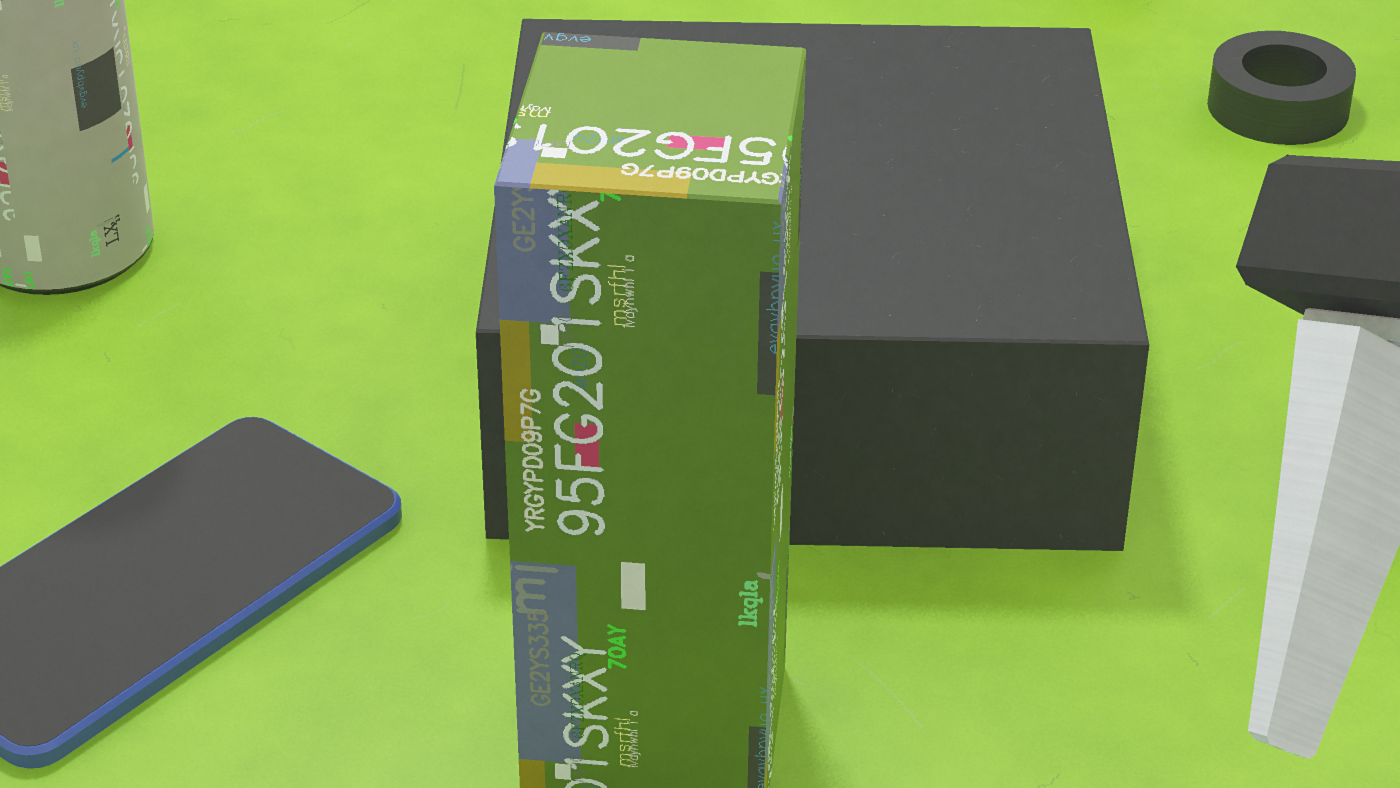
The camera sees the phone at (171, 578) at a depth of 83.4 cm.
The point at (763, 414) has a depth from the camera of 67.3 cm.
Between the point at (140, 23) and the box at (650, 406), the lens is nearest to the box at (650, 406).
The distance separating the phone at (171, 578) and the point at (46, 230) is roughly 17.1 cm.
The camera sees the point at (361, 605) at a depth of 83.8 cm.
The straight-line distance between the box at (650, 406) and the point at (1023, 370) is 18.0 cm.
